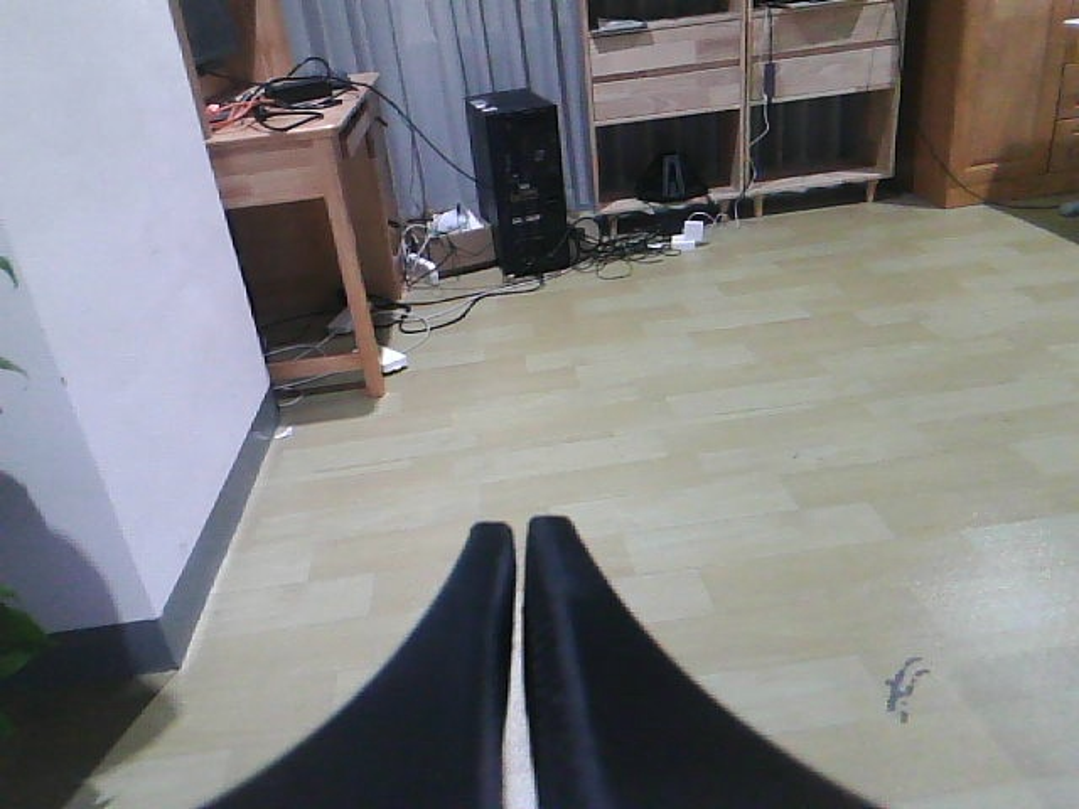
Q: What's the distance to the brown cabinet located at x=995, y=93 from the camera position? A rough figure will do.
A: 3.0 m.
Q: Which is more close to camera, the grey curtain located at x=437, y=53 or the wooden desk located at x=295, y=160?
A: The wooden desk.
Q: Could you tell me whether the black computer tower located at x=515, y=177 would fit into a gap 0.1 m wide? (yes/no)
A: No.
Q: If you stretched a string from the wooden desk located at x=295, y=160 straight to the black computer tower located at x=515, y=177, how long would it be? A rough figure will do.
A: 1.0 m.
